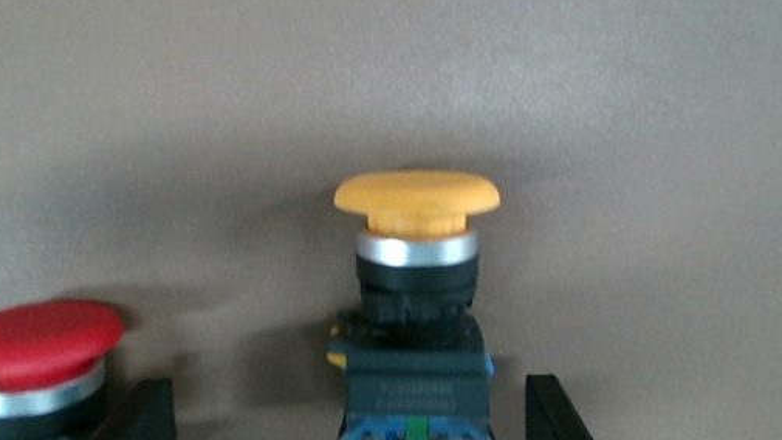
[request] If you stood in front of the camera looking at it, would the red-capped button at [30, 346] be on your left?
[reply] no
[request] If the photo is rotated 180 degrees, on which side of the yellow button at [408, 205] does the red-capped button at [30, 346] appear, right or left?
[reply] right
